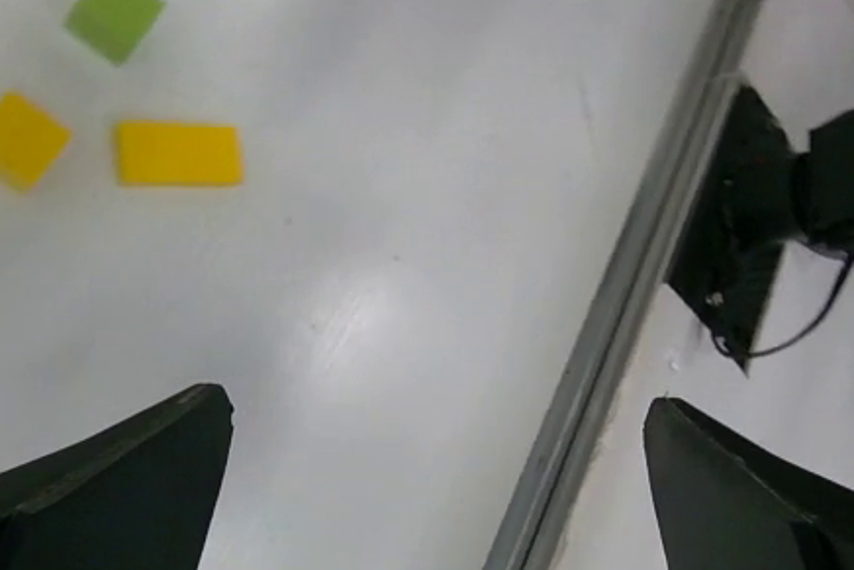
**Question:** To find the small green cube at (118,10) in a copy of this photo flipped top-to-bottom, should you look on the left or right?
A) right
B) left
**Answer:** B)

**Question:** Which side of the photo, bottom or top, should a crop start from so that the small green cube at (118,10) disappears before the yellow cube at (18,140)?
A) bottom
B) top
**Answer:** B)

